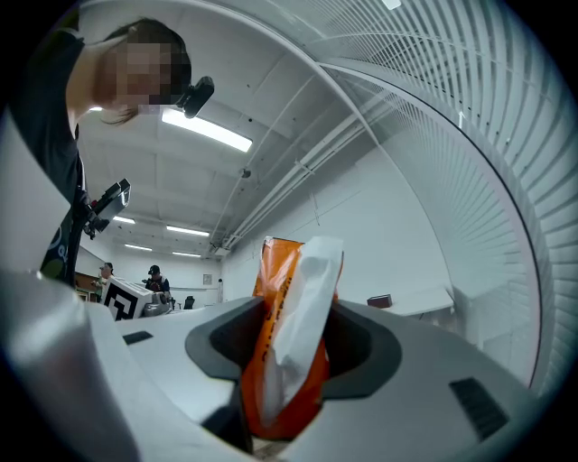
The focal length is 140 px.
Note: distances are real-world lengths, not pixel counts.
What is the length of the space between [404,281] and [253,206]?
3668 mm

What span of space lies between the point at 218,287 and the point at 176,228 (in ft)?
14.34

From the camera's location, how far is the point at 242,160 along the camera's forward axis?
9.807ft

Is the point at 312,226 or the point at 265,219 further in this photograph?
the point at 265,219

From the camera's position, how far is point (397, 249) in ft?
4.62

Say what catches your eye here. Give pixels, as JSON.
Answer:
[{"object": "orange packet", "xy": [286, 334]}]

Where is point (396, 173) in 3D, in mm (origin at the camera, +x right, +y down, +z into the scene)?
(1390, -780, 1476)

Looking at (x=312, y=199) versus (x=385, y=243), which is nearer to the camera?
(x=385, y=243)

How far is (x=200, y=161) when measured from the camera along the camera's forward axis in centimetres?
273.6

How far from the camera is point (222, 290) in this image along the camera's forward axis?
6.64 metres

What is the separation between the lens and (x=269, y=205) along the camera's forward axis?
300.0 centimetres

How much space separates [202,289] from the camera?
20.459ft

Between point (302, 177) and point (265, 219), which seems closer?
point (302, 177)

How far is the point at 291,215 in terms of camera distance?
120.81 inches

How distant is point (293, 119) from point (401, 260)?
9.341ft

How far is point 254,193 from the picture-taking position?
351.8 centimetres

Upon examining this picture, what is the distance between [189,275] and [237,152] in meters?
6.67

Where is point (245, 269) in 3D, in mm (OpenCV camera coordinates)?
(-1681, 1326, 4616)
